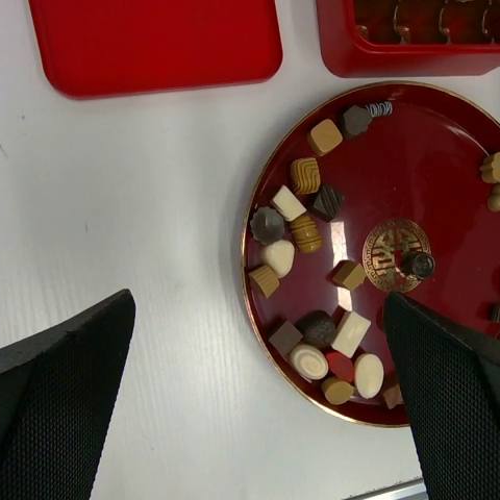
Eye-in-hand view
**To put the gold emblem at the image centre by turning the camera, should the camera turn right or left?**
right

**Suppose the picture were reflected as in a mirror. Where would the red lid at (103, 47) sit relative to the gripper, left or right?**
right

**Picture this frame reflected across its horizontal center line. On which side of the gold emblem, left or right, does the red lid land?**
left

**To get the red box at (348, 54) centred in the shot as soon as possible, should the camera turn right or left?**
right

